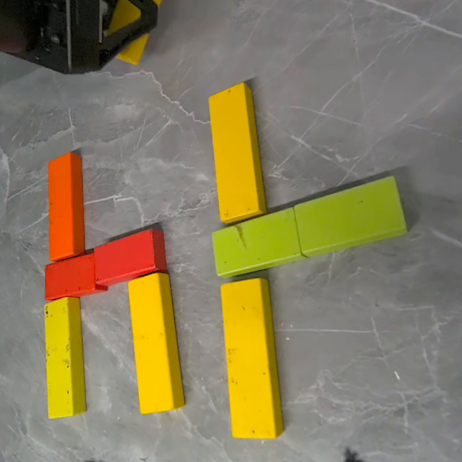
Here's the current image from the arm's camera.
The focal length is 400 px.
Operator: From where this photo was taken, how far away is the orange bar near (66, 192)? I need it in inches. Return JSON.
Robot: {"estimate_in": 14.0}
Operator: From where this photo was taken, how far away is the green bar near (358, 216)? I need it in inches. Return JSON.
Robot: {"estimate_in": 9.2}
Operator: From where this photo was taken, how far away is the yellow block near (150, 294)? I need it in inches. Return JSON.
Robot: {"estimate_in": 11.6}
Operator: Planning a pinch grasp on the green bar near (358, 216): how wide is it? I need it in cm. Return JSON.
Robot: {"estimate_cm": 3.1}
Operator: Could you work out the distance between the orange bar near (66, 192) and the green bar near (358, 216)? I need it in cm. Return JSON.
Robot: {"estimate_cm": 24.6}
